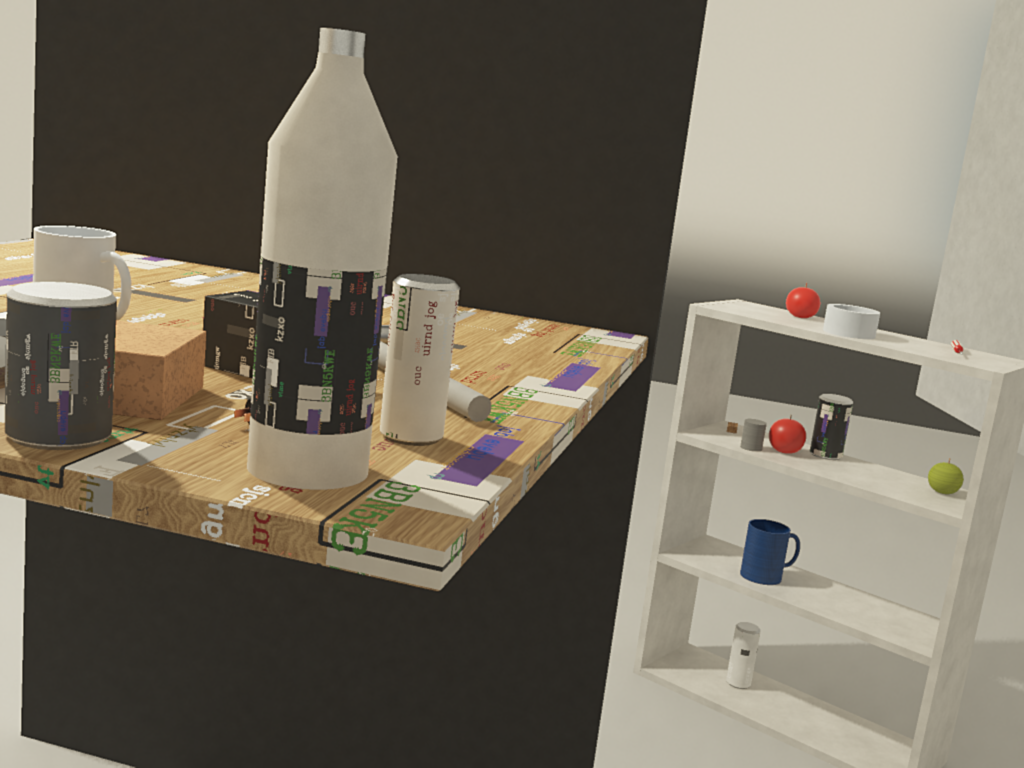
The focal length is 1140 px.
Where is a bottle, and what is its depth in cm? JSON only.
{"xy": [322, 278], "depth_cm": 76.2}
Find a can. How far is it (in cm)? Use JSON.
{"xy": [59, 365], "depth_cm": 79.6}
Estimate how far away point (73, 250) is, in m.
1.121
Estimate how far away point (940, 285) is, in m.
5.704
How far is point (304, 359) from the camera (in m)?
0.774
